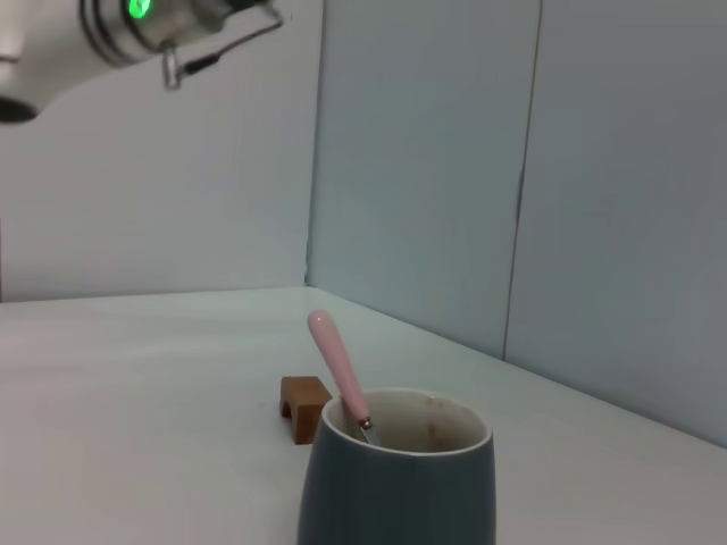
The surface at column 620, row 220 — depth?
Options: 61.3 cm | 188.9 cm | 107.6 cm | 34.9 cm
61.3 cm
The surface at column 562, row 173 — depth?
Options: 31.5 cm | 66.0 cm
66.0 cm
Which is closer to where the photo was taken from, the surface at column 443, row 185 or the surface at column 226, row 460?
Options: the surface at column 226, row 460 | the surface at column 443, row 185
the surface at column 226, row 460
